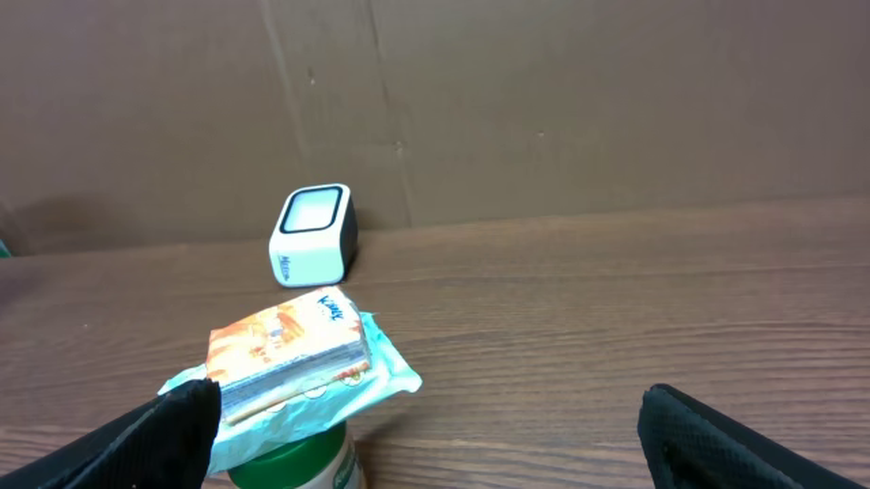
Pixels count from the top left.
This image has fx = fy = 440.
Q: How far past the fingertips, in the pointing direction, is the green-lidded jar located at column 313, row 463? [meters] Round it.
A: 0.08 m.
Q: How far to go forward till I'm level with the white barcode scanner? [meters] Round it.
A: 0.39 m.
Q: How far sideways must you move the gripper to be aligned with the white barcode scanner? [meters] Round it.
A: Left 0.14 m.
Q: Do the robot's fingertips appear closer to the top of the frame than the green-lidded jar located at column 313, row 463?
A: Yes.
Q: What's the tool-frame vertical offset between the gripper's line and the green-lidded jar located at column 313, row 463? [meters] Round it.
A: Down 0.12 m.
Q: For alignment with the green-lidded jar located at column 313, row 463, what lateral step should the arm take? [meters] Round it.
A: Left 0.06 m.
